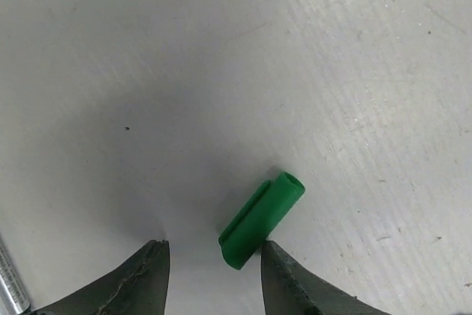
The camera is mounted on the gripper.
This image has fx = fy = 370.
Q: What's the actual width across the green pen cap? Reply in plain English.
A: My estimate is 14mm.
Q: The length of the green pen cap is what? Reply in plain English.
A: Approximately 43mm.
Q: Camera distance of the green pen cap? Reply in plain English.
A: About 134mm.
